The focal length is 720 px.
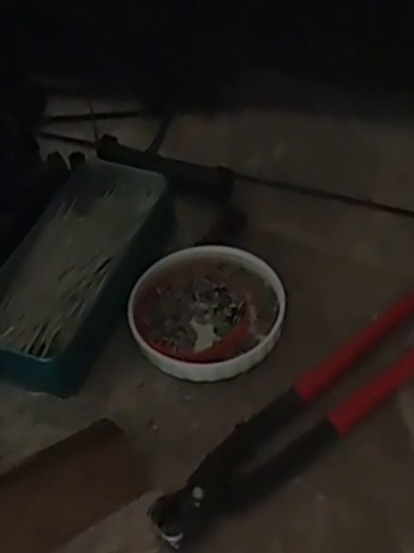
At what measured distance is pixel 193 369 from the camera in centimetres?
39.0

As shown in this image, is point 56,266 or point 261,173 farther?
point 261,173

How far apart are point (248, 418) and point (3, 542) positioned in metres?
0.14

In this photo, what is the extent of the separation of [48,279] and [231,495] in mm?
162

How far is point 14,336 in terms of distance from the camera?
1.334 feet

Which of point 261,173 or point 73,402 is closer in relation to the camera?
point 73,402

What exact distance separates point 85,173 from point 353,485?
0.25 metres

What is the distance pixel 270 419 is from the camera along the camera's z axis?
0.38m

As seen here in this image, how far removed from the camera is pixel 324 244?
45.9 centimetres

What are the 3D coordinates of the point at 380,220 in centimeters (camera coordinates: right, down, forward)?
(11.3, -3.6, 47.2)

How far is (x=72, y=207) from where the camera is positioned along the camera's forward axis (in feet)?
1.49

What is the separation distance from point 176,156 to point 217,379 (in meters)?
0.19

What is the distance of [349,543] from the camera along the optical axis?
333 mm

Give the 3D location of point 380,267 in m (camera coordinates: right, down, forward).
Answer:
(0.108, -0.005, 0.452)

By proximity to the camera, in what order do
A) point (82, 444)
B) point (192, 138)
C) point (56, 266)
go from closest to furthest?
point (82, 444) < point (56, 266) < point (192, 138)

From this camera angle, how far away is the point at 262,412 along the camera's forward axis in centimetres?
37.7

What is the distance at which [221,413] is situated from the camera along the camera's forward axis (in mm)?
382

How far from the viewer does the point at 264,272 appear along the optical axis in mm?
433

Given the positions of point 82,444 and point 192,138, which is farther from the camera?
point 192,138

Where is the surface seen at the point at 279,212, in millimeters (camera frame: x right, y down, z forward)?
(47, -42, 476)

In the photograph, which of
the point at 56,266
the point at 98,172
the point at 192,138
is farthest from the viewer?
the point at 192,138

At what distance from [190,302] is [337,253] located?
0.328 ft

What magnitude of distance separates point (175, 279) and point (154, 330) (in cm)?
3.8
